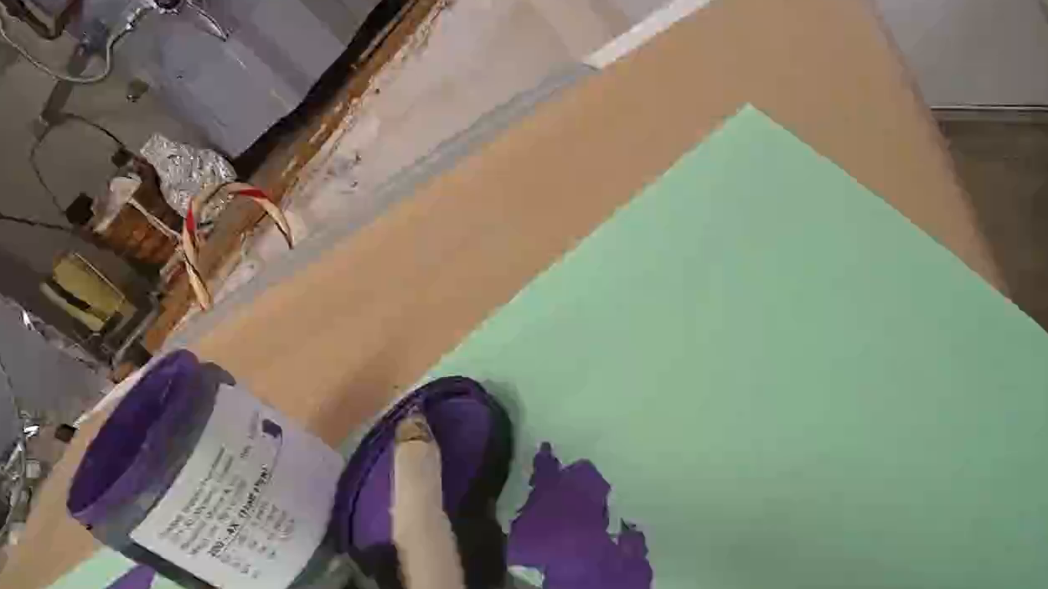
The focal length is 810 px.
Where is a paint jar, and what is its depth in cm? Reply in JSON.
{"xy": [199, 483], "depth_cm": 25.5}
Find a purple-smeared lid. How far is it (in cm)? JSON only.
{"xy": [460, 407], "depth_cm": 27.0}
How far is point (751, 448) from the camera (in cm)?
18.6
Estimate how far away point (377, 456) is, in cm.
29.0
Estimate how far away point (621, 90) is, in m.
0.343
